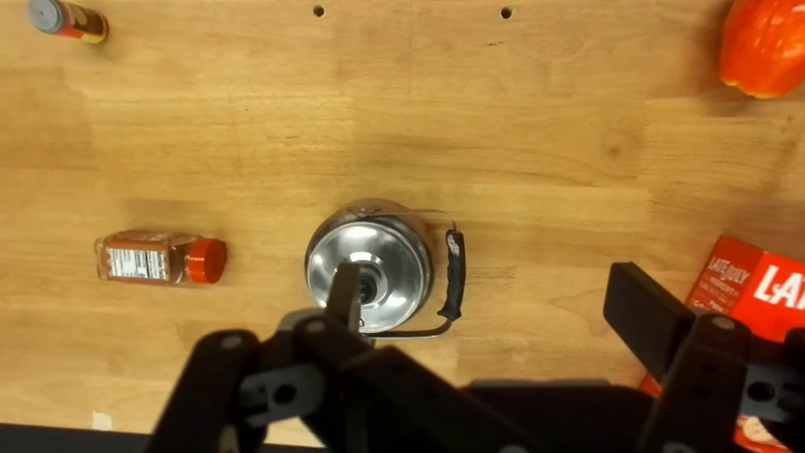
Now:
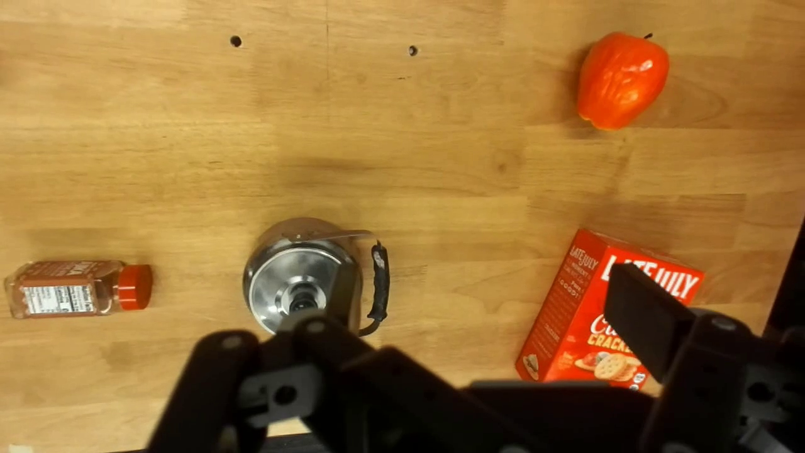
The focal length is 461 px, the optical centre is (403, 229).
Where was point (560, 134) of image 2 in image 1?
[695, 110]
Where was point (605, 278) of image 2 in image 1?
[760, 295]
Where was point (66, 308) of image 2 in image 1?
[143, 273]
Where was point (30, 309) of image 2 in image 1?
[113, 271]
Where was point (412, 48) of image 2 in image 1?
[506, 9]
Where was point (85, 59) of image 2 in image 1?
[183, 33]
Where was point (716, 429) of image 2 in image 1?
on the gripper
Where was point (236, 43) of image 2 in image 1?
[319, 12]
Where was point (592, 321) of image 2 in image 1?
hidden
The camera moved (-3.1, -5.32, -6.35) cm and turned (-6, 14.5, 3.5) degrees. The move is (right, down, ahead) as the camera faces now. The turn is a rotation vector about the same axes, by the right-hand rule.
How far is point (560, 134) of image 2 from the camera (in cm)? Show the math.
Match in image 1: (695, 110)
Lens distortion: small
Corrected for the turn = (695, 110) rotated by (6, -14.5, -3.5) degrees = (550, 61)
Shift in y = 61 - 134 = -73 px
Pixels from centre = 61 - 229 = -168 px
Depth = (focal length * move down - pixels from centre * move ahead) / shift = (461 * (-5.32) - (-168) * (-6.35)) / (-73) = (-2452.52 - 1066.8) / (-73) = -3519.32 / (-73) = 48.2 cm
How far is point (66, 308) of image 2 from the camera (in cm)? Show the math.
Match in image 1: (143, 273)
Lens distortion: small
Corrected for the turn = (143, 273) rotated by (6, -14.5, -3.5) degrees = (-35, 251)
Shift in x = -35 - 66 = -101 px
Pixels from centre = -35 - 403 = -438 px
Depth = (focal length * move right - pixels from centre * move ahead) / shift = (461 * (-3.1) - (-438) * (-6.35)) / (-101) = (-1429.1 - 2781.3) / (-101) = -4210.4 / (-101) = 41.7 cm
